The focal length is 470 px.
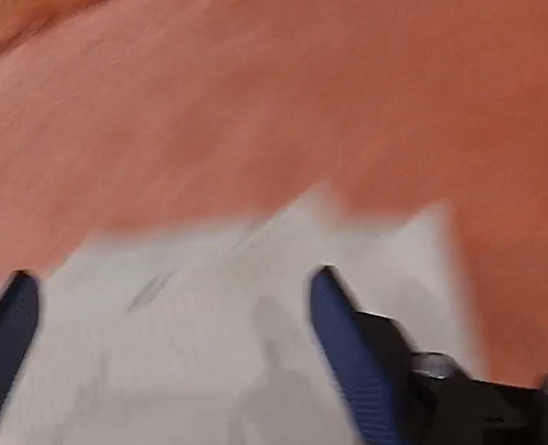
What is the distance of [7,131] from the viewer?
0.542 metres

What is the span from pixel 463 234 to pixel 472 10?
0.778 ft

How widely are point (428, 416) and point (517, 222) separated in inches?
7.56

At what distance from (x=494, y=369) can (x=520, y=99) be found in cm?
18.5

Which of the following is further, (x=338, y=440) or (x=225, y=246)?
(x=225, y=246)

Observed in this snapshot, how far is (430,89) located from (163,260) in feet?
0.730

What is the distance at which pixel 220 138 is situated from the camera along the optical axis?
371 millimetres

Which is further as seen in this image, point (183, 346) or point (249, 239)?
point (249, 239)

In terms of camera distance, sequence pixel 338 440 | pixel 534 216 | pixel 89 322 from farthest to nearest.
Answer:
pixel 89 322 → pixel 534 216 → pixel 338 440

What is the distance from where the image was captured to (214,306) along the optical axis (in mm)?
263

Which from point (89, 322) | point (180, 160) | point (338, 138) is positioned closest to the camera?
point (89, 322)

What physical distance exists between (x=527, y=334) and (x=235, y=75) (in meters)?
0.338

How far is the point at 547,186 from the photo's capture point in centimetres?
23.9

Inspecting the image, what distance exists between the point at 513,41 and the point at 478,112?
89mm

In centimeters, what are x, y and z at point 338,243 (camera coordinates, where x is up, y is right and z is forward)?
(-1.2, 3.6, 26.2)

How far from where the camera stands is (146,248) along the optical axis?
30.9 centimetres

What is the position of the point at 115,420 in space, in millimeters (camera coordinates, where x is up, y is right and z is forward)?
(-111, -79, 230)

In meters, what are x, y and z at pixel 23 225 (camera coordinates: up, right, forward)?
(-0.008, -0.229, 0.391)

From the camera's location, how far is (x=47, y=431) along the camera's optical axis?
23.3cm

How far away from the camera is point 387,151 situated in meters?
0.301

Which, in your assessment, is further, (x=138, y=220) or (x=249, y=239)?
(x=138, y=220)

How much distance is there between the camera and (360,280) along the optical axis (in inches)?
9.22

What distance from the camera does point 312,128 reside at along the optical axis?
0.340 metres
